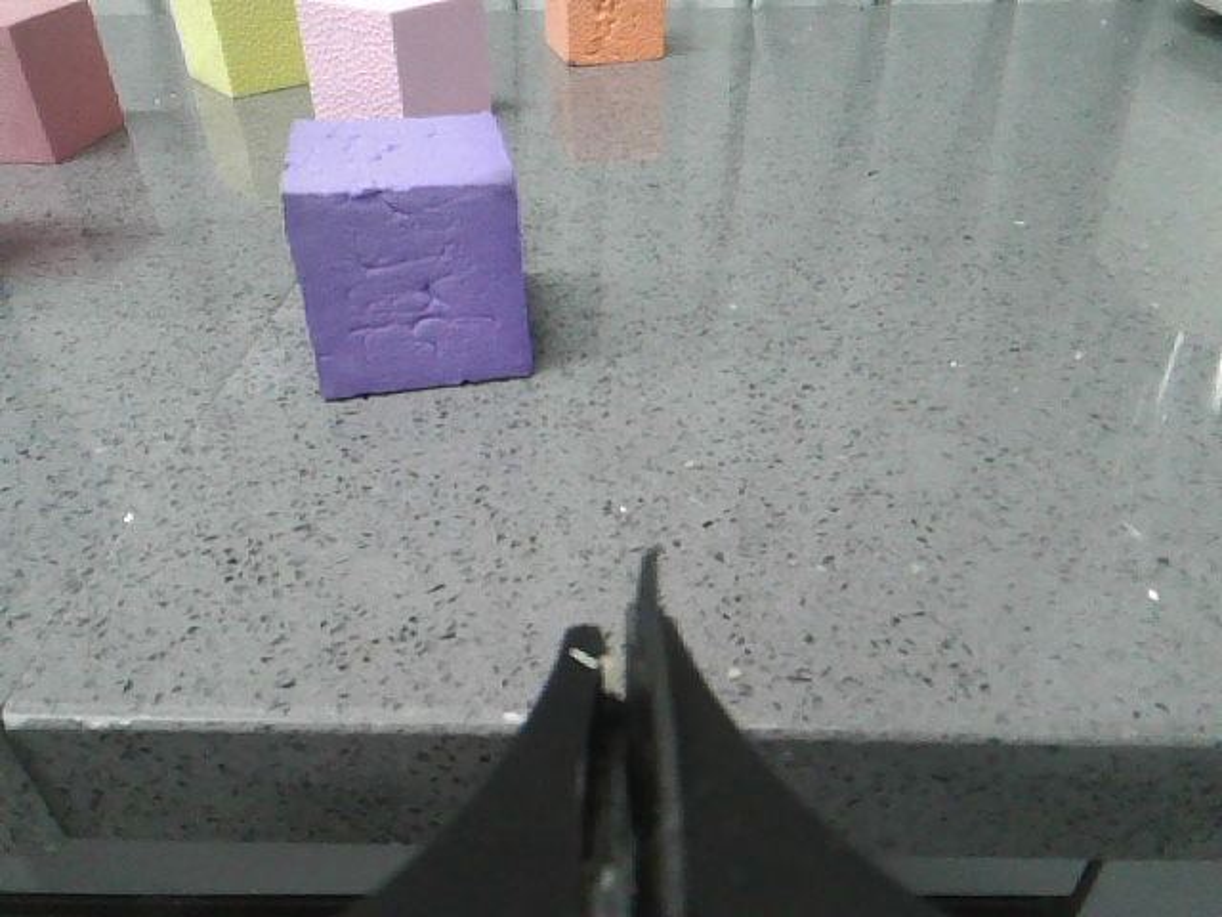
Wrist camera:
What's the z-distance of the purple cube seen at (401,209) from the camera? 9.3 in.
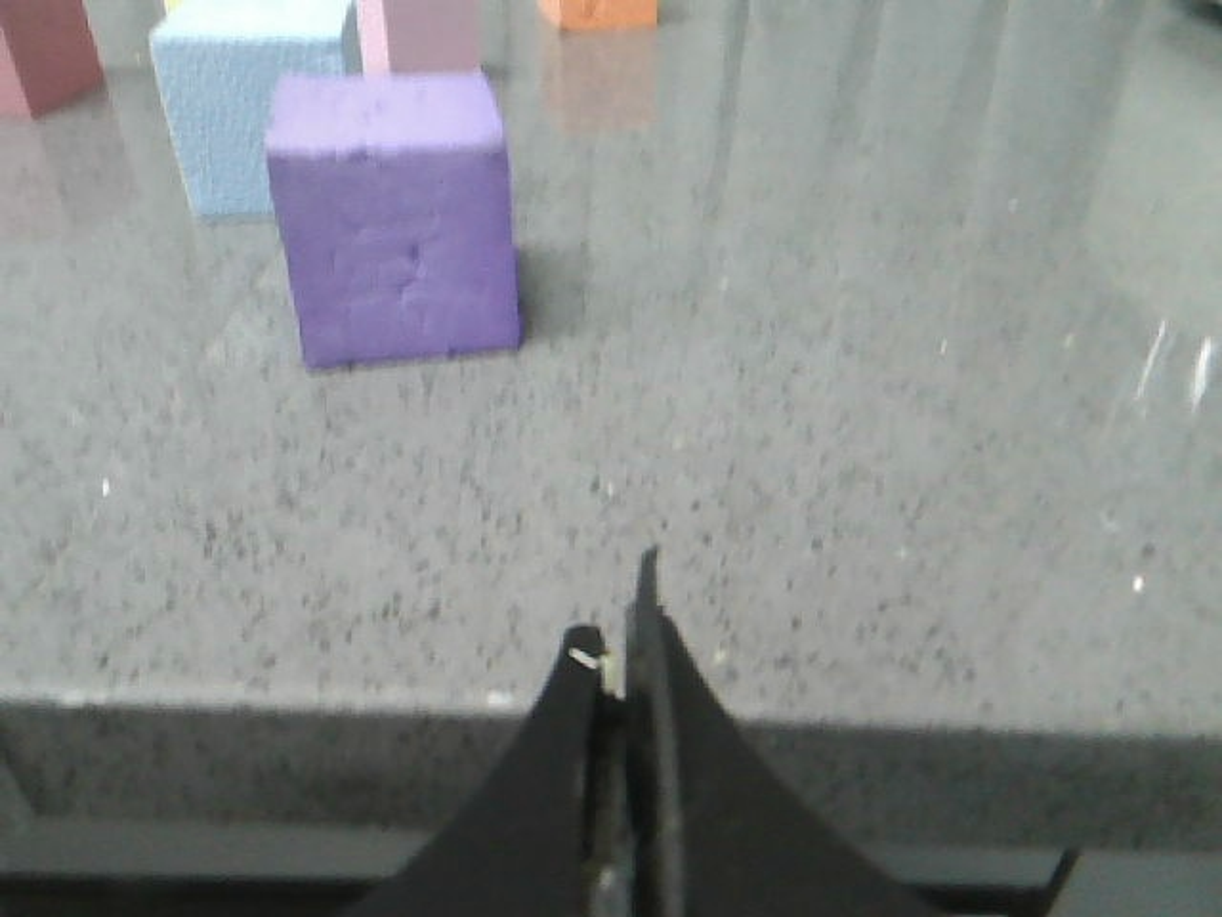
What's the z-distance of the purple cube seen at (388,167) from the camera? 9.1 in.
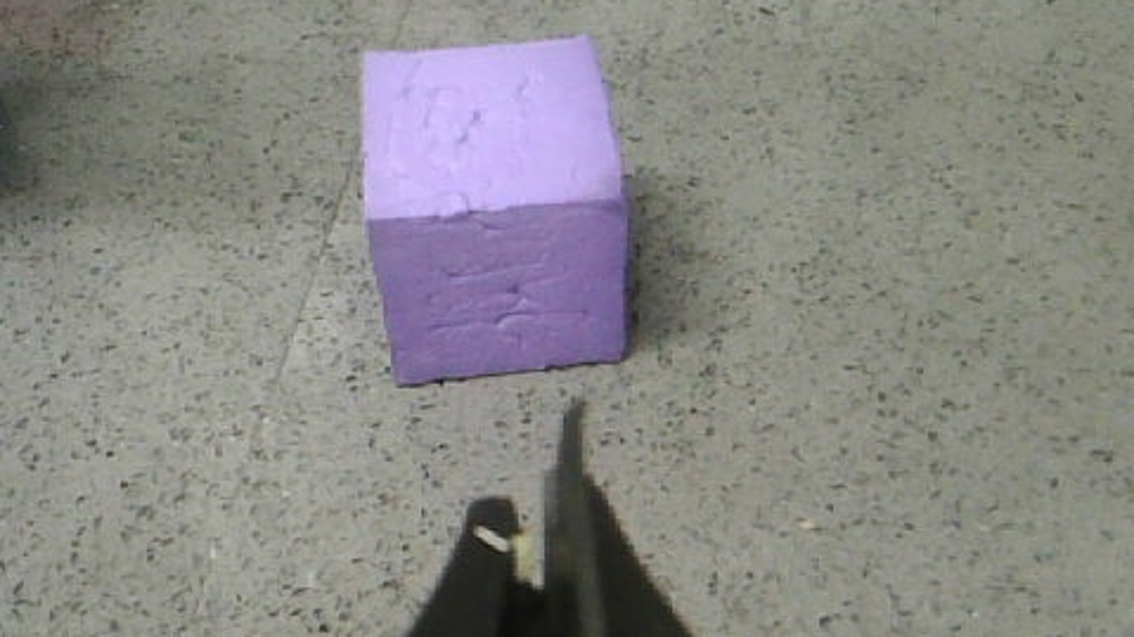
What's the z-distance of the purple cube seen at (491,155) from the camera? 10.4 in.
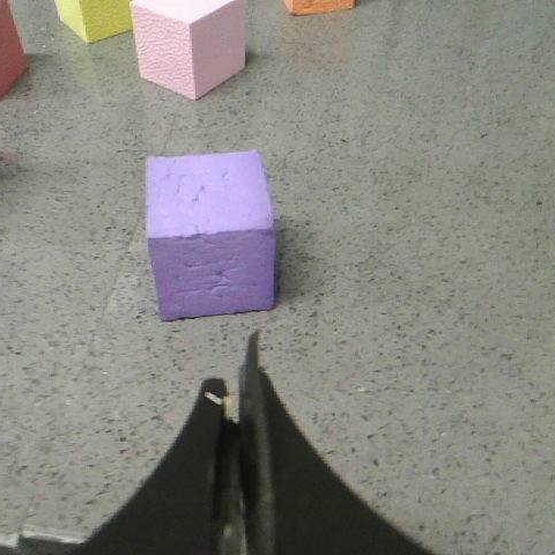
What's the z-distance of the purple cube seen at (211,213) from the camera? 10.2 in.
